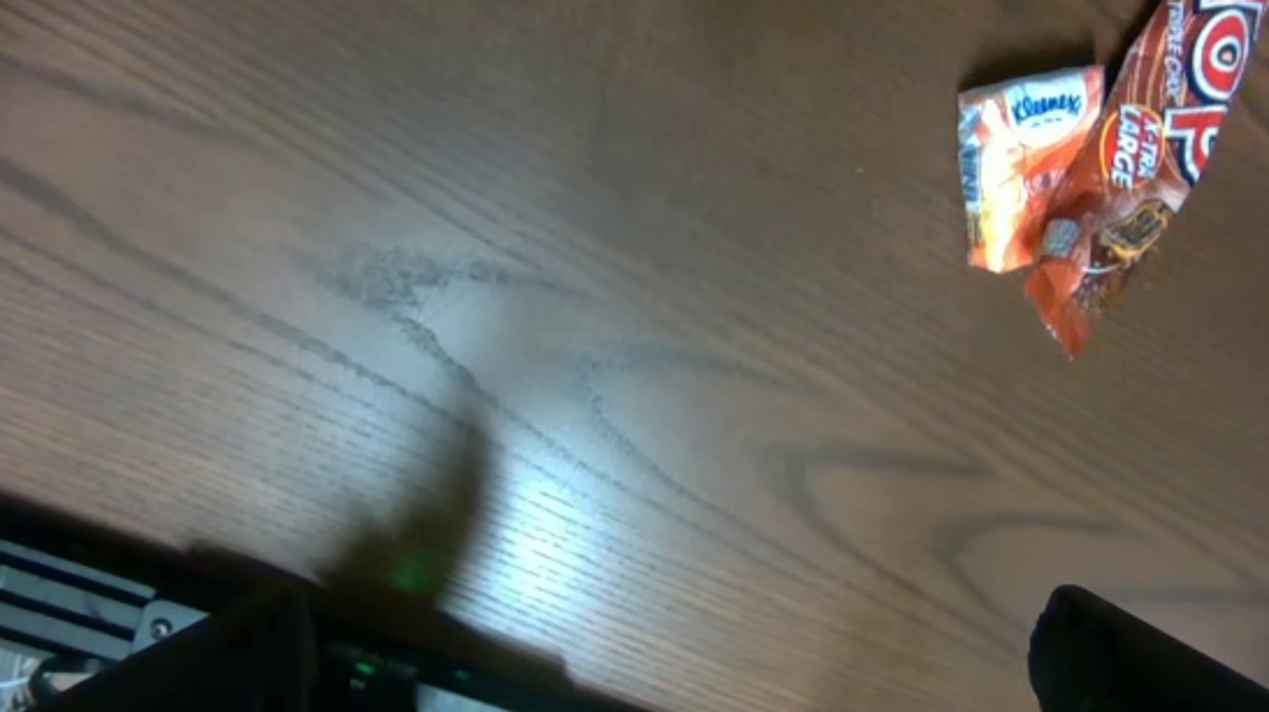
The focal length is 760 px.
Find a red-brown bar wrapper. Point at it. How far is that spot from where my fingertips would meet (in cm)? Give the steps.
Where the fingertips would meet: pixel (663, 627), depth ≈ 9.5 cm
Red-brown bar wrapper: pixel (1133, 177), depth ≈ 29.6 cm
Ahead = object depth − fingertip depth = 29.6 − 9.5 = 20.1 cm
Right of the fingertips ≈ 18.4 cm
Down from the fingertips ≈ -10.6 cm
Distance = √(ahead² + right² + down²) = √(20.1² + 18.4² + (-10.6)²) = 29.2 cm
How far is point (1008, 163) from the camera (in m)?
0.30
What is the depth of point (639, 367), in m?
0.35
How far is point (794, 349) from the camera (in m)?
0.35
